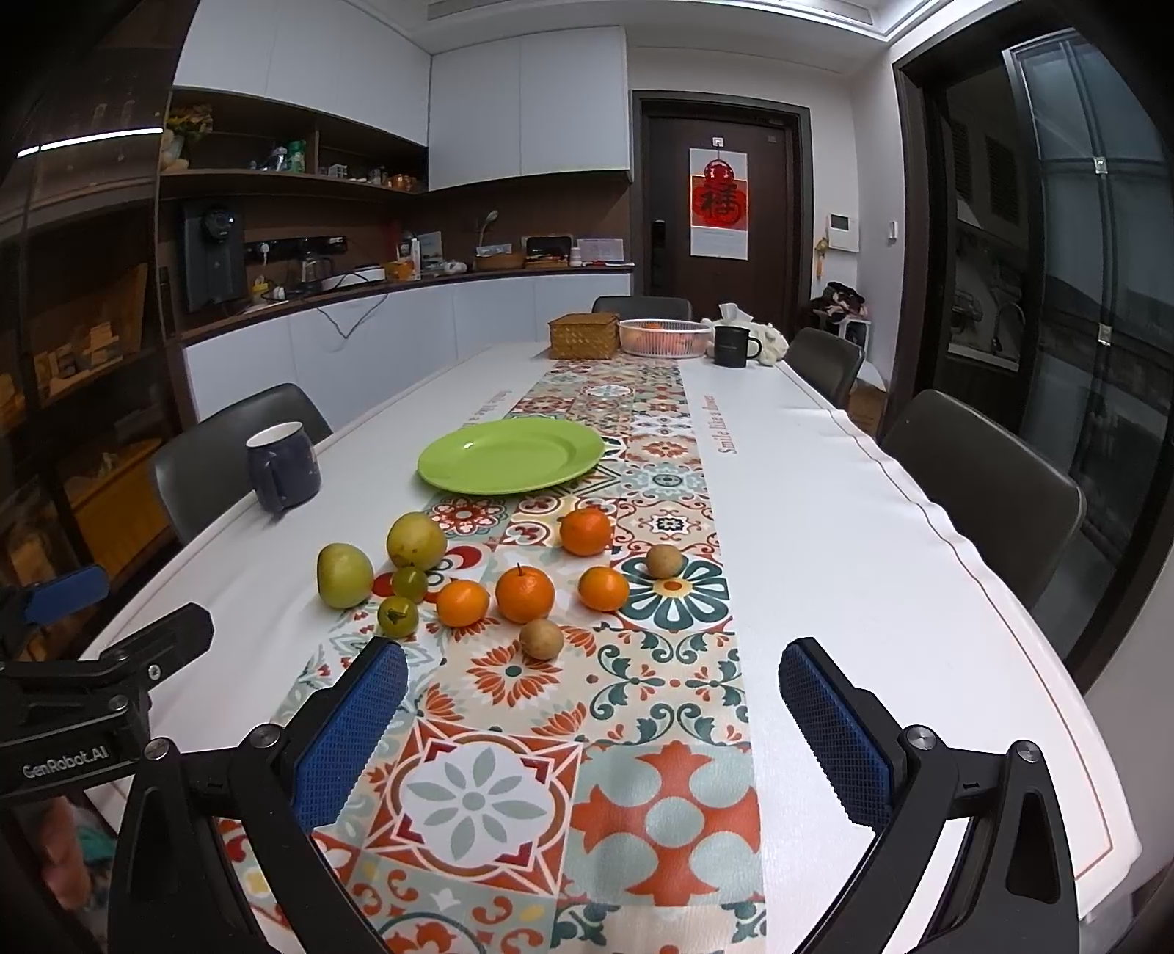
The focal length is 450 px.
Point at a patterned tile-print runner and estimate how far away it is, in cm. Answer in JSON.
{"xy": [572, 803], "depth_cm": 18.6}
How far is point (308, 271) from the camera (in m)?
1.362
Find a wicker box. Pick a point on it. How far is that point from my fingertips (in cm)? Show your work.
Where the fingertips would meet: at (597, 630), depth ≈ 12.9 cm
Wicker box: at (577, 336), depth ≈ 105.5 cm
Forward = object depth - fingertip depth = 105.5 - 12.9 = 92.6 cm
Right of the fingertips ≈ -4.1 cm
Down from the fingertips ≈ -45.0 cm
Total distance = √(forward² + right² + down²) = √(92.6² + (-4.1)² + (-45.0)²) = 103.0 cm
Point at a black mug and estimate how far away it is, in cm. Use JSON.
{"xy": [283, 461], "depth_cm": 42.0}
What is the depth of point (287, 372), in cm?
103.8
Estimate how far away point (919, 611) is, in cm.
28.7
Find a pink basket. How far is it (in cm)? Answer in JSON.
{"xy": [642, 336], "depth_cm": 108.3}
